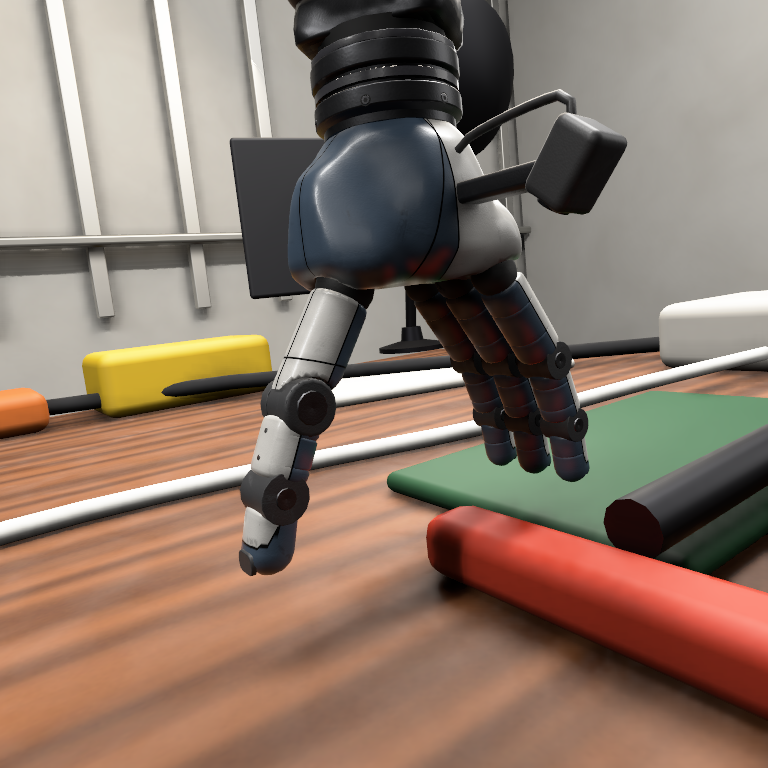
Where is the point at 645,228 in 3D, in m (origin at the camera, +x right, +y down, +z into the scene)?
(1.002, -0.596, 2.278)

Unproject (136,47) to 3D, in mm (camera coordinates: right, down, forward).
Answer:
(-735, -999, 1766)

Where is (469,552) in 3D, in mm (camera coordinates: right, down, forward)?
(38, 75, 263)

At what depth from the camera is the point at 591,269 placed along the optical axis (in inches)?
98.24

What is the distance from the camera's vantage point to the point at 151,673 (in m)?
0.23

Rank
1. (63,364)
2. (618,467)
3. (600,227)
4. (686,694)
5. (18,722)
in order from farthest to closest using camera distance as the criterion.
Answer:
(600,227) → (63,364) → (618,467) → (18,722) → (686,694)

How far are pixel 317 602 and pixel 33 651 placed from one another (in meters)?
0.12

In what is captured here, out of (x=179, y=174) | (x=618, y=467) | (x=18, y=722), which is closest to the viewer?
(x=18, y=722)

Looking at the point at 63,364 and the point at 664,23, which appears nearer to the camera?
the point at 63,364

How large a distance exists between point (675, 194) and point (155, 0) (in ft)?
6.03

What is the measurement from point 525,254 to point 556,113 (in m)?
0.60

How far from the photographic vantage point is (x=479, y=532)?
26.5 centimetres

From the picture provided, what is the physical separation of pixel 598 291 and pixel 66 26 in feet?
6.73

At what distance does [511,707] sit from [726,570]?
0.14 meters

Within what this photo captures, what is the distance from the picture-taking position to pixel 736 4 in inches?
75.28

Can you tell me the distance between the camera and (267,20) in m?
2.00

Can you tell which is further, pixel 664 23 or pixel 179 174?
pixel 664 23

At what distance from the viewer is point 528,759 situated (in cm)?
17.2

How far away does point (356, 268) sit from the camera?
0.21 metres

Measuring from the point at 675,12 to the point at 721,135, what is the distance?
18.52 inches

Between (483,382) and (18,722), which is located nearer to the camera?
(18,722)

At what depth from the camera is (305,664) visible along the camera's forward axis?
230 mm

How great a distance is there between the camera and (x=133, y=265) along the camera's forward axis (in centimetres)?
179.3
